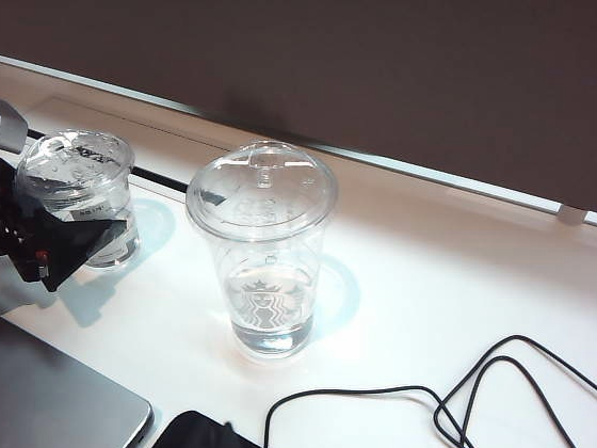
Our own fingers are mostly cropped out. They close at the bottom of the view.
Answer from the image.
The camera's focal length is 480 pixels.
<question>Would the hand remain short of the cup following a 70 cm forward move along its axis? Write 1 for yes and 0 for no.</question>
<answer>0</answer>
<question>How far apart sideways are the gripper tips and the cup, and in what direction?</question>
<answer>left: 15.3 cm</answer>
